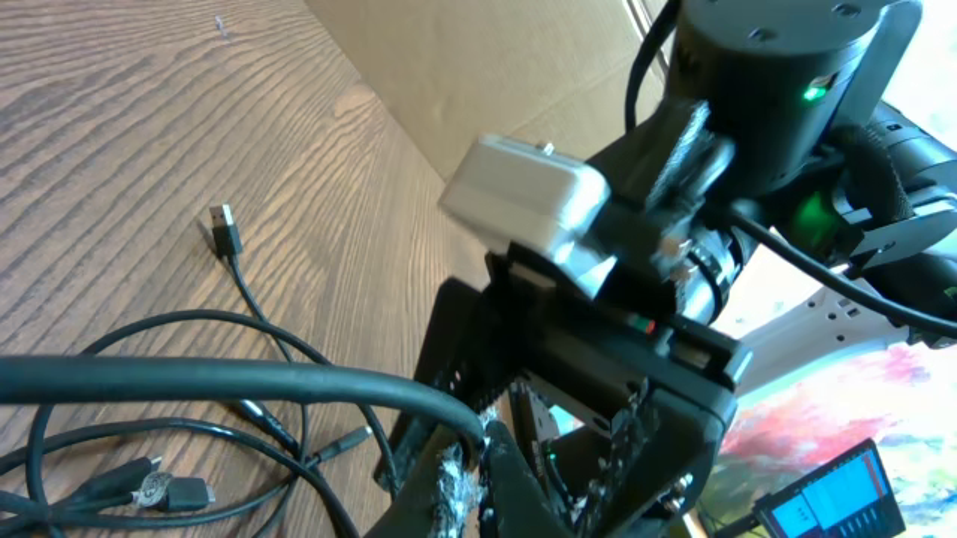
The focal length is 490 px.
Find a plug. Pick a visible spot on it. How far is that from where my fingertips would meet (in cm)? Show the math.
Where the fingertips would meet: at (474, 441), depth ≈ 9.5 cm
Plug: at (228, 239), depth ≈ 29.1 cm
Ahead = object depth - fingertip depth = 29.1 - 9.5 = 19.6 cm
Right of the fingertips ≈ -15.1 cm
Down from the fingertips ≈ -5.2 cm
Total distance = sqrt(ahead^2 + right^2 + down^2) = sqrt(19.6^2 + (-15.1)^2 + (-5.2)^2) = 25.3 cm
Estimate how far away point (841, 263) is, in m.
0.22
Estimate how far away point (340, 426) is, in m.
0.31
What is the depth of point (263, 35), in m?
0.53
